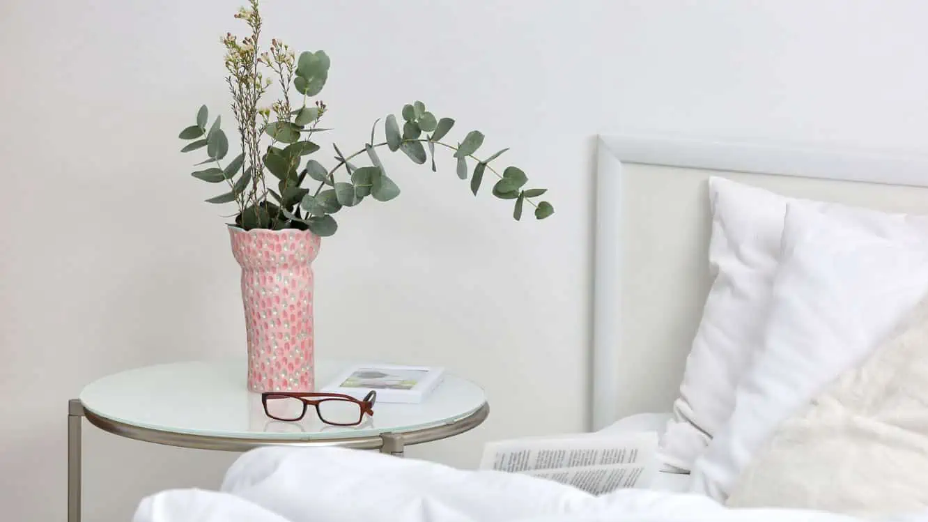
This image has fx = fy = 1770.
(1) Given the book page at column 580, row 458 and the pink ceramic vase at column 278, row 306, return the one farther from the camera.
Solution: The pink ceramic vase.
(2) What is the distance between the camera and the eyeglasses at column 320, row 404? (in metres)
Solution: 2.23 metres.
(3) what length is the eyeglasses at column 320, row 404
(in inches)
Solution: 5 inches.
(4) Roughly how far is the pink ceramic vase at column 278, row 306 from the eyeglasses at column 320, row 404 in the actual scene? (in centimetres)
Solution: 14 centimetres.
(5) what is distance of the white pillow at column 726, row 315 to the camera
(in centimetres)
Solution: 223 centimetres.
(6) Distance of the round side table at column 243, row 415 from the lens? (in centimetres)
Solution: 219 centimetres.
